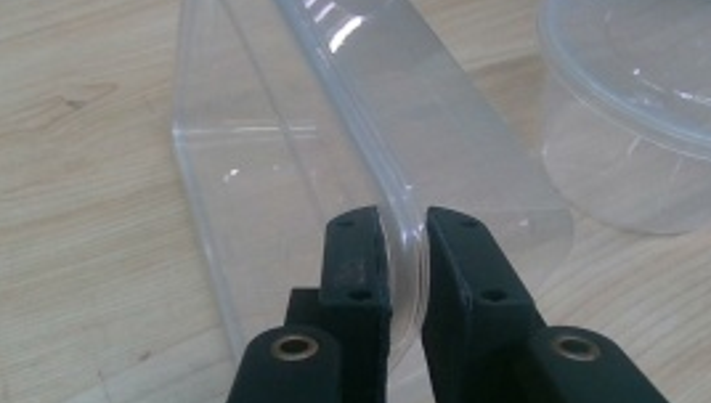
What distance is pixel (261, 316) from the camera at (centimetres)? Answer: ~20.9 centimetres
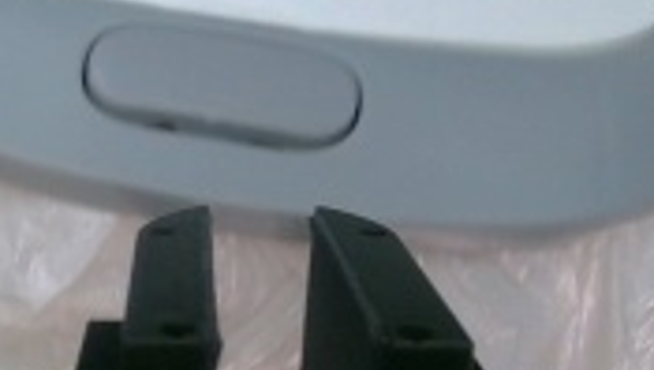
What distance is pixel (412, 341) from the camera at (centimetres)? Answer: ~7.7 centimetres
